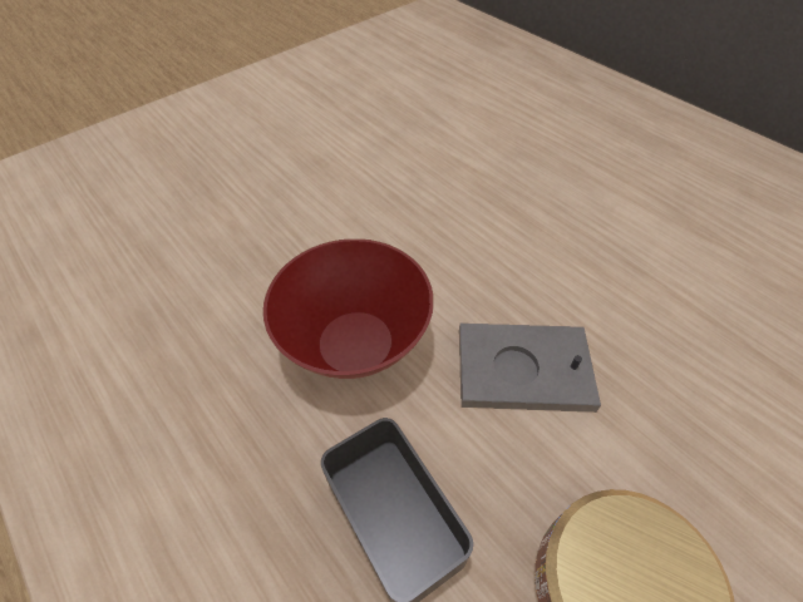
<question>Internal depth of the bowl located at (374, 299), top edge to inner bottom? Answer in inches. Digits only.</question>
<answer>1.9</answer>
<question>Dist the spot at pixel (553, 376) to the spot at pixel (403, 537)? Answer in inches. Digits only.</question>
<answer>5.4</answer>
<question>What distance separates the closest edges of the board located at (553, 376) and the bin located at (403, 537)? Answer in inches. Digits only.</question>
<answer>1.9</answer>
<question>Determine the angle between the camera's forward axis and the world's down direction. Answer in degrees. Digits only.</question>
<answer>37</answer>
